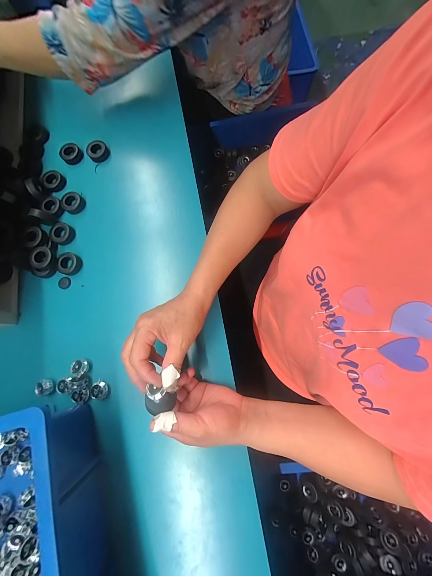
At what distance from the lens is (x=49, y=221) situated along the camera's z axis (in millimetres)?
424

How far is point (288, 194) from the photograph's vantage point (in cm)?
29.6

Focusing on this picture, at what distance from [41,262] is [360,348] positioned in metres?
0.490

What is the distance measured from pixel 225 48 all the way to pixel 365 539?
124.3 centimetres

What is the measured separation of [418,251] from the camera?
162 millimetres

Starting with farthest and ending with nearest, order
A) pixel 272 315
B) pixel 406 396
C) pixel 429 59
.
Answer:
pixel 272 315, pixel 406 396, pixel 429 59

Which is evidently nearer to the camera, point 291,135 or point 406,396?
point 406,396

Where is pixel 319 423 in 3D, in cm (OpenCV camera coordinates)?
(13.1, 17.1, 29.0)

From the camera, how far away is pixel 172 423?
26.6 centimetres

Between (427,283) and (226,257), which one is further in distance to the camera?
(226,257)

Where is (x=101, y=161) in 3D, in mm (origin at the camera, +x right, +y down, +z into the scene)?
(-234, -260, 472)

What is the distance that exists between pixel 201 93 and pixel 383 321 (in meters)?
0.885

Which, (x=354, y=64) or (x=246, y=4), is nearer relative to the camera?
(x=246, y=4)

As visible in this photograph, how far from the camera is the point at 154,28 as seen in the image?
422 millimetres

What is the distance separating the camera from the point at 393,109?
0.549 feet

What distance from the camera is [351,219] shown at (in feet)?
0.681

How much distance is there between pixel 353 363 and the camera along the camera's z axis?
0.728ft

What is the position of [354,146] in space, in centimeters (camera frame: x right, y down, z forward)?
(11.7, -11.9, 19.4)

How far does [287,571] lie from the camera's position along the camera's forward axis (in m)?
0.488

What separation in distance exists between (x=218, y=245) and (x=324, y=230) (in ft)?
0.448

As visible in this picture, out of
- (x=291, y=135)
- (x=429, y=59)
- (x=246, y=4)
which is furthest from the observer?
(x=246, y=4)

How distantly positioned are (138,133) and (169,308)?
58.6 centimetres

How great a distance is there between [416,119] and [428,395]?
0.651ft
